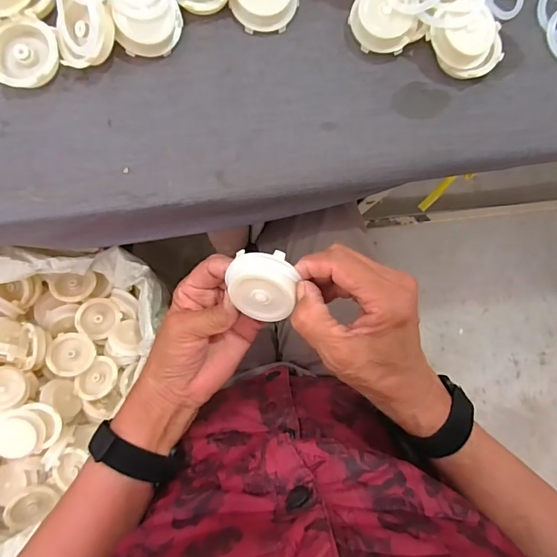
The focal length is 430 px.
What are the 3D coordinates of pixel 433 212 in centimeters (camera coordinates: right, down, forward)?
(39.3, -16.9, 106.3)

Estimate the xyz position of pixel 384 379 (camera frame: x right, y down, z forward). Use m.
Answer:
(0.070, 0.066, 0.283)

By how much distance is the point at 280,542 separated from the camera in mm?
227

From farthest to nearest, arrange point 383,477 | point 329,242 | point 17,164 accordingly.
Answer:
point 329,242 > point 17,164 > point 383,477

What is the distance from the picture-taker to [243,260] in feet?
0.990

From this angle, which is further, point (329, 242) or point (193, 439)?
point (329, 242)

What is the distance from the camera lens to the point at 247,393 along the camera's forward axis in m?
0.422

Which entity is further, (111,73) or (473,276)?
(473,276)

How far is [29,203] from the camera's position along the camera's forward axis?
36.3 centimetres

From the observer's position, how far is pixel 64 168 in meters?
0.366

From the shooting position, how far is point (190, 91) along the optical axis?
1.210 ft

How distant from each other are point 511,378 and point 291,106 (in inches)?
39.98

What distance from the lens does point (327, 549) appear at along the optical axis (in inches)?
8.55

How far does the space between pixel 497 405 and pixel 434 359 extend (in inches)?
7.75

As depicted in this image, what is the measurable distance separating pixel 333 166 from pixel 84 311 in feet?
1.392

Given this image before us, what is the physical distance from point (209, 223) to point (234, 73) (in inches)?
5.31

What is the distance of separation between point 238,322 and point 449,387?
0.179 m

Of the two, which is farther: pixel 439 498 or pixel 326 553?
pixel 439 498

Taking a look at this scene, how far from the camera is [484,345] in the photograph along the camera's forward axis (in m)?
1.088

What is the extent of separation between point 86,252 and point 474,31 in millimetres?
481

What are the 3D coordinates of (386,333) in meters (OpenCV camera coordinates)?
(0.069, 0.035, 0.271)

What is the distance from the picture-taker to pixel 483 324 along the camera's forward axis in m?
1.086

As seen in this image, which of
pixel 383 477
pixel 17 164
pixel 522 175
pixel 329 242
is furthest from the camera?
pixel 522 175
